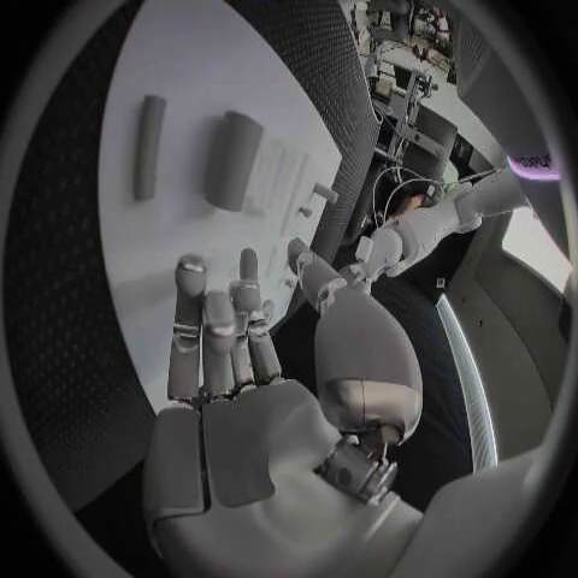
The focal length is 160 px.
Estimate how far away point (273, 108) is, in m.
0.126
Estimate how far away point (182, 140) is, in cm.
8.4
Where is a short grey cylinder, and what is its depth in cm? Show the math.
Position in the image: (231, 161)
Endpoints: (218, 207), (245, 116)
Apparent span = √((245 - 218)² + (207 - 116)²) = 95 px
True span ≈ 5.7 cm
Distance = focal length × true span / apparent span = 160 × 5.7 / 95 = 9.6 cm
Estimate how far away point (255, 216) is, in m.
0.187
